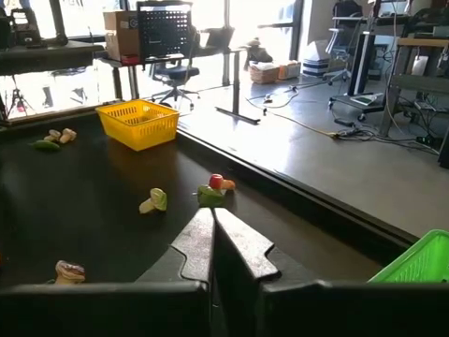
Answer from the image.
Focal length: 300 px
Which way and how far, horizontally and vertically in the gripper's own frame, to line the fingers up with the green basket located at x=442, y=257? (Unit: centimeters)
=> It's 19.8 cm right and 9.8 cm down.
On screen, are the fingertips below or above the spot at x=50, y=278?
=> In the 2D image, the fingertips are above the spot at x=50, y=278.
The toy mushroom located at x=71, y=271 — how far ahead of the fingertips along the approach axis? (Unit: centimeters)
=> The toy mushroom located at x=71, y=271: 12.9 cm.
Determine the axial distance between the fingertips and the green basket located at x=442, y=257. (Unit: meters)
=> Looks like 0.108 m.
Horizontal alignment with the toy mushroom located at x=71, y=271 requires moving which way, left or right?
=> The answer is left.
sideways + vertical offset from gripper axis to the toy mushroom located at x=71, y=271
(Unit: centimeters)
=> The gripper should go 11.8 cm left and 12.9 cm down.
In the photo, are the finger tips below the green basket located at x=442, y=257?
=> No.
